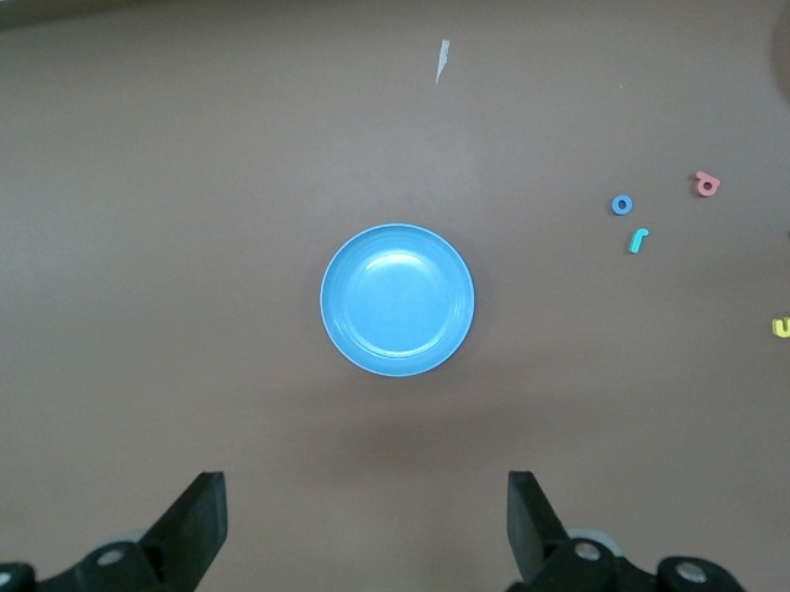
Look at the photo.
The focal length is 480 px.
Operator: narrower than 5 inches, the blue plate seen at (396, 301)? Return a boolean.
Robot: false
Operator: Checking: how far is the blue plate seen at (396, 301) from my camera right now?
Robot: 630 millimetres
